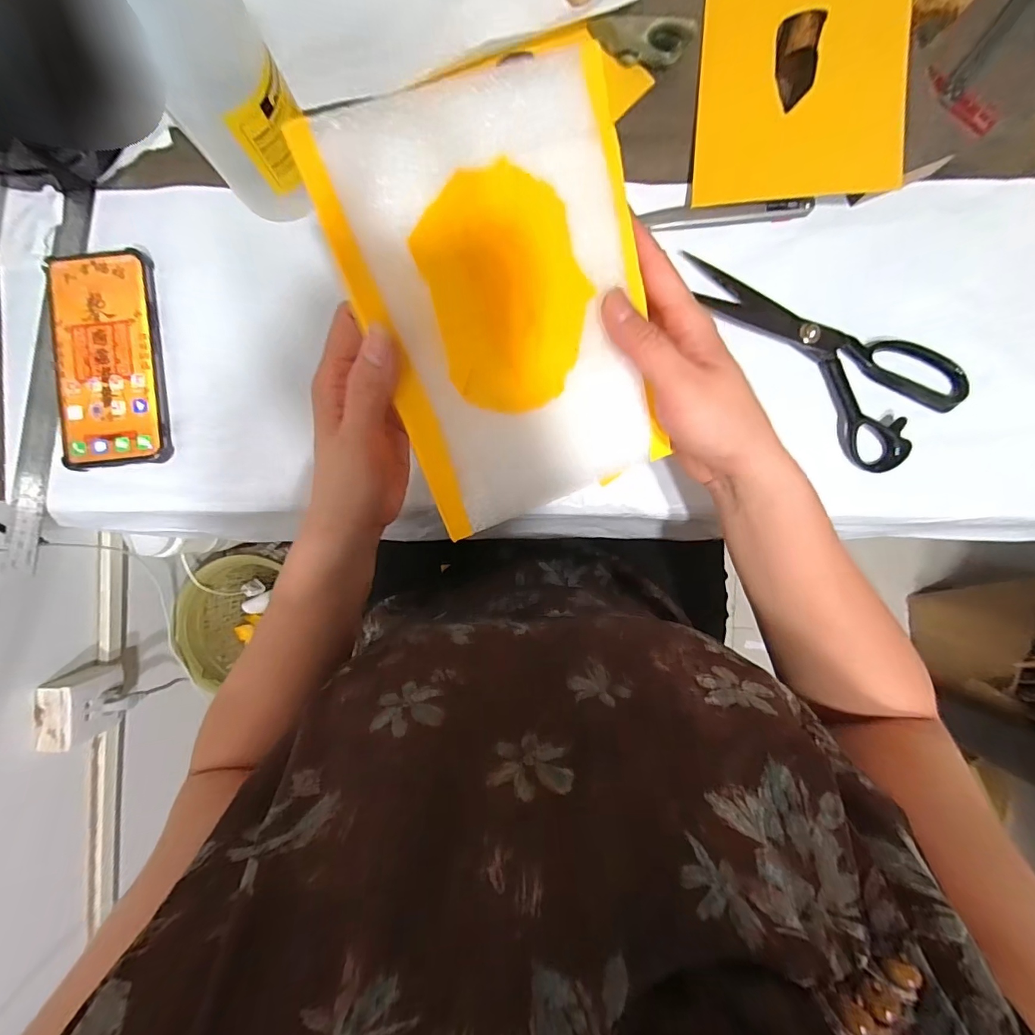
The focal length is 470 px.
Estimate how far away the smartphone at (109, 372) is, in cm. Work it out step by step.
Edge pixels: (98, 252), (118, 466)
Actual size across the view ≈ 16.9 cm
Size in the image = √((118 − 98)² + (466 − 252)²) = 215 px
Depth = focal length × actual size ÷ size in the image = 470 × 16.9 ÷ 215 = 36.9 cm
